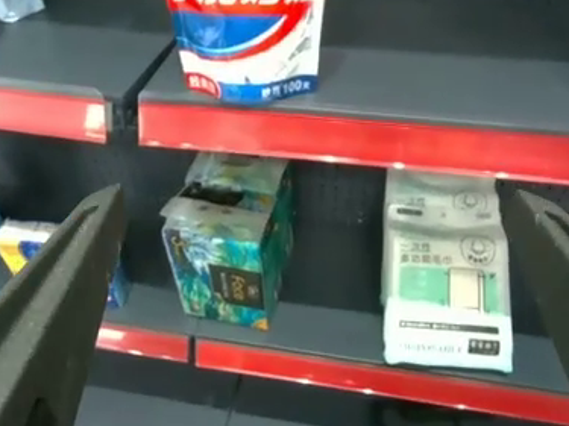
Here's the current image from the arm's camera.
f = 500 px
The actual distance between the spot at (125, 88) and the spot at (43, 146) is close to 503 millimetres.
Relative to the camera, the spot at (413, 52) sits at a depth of 531 millimetres.
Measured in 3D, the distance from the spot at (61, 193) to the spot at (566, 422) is 903 millimetres.
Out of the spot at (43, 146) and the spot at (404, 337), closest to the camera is the spot at (404, 337).
